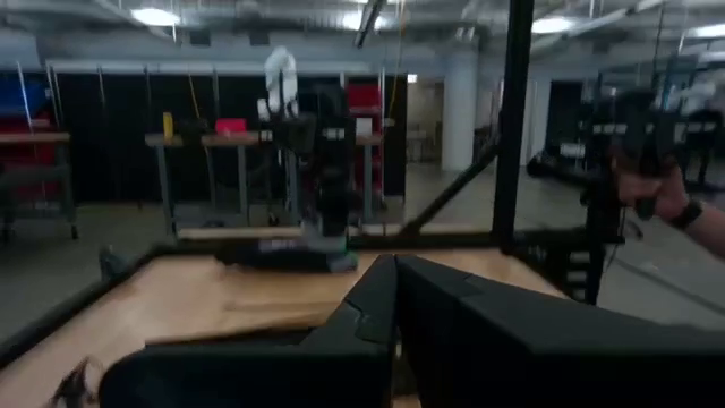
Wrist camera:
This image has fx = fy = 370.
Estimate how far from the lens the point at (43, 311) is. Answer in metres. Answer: I'd estimate 2.07 metres.
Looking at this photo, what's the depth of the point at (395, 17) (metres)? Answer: It's roughly 4.98 metres from the lens.
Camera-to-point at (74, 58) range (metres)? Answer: The point at (74, 58) sits about 4.60 metres away.
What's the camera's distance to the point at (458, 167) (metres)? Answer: It's 5.28 metres away.
